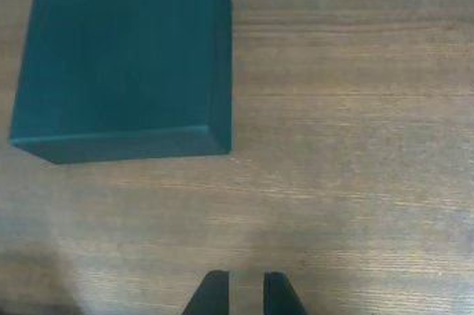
Estimate the left/right move needed to align the gripper with the box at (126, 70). Answer: left: 0.116 m
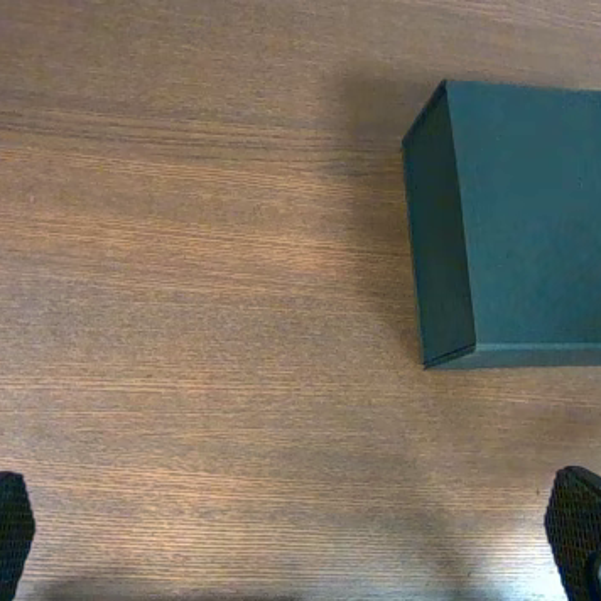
Estimate the left/right move needed to align the gripper with the box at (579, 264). Answer: right: 0.179 m
